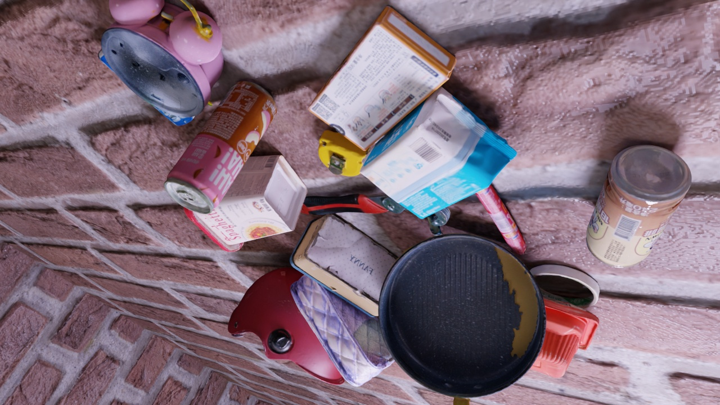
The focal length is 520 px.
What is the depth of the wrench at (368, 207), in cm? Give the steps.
Edge pixels: (303, 201), (449, 215)
True size across the view ≈ 18.9 cm
Apparent size = √((449 - 303)² + (215 - 201)²) = 147 px
Distance from the camera = focal length × true size / apparent size = 520 × 18.9 / 147 = 66.9 cm
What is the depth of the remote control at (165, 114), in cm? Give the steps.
Edge pixels: (97, 55), (190, 122)
True size across the view ≈ 13.9 cm
Apparent size = √((190 - 97)² + (122 - 55)²) = 115 px
Distance from the camera = focal length × true size / apparent size = 520 × 13.9 / 115 = 62.9 cm
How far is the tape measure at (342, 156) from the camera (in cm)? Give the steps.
Edge pixels: (319, 141), (360, 169)
True size across the view ≈ 5.7 cm
Apparent size = √((360 - 319)² + (169 - 141)²) = 50 px
Distance from the camera = focal length × true size / apparent size = 520 × 5.7 / 50 = 59.3 cm
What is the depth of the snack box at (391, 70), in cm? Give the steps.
Edge pixels: (424, 32), (343, 136)
True size across the view ≈ 12.2 cm
Apparent size = √((424 - 343)² + (136 - 32)²) = 132 px
Distance from the camera = focal length × true size / apparent size = 520 × 12.2 / 132 = 48.1 cm
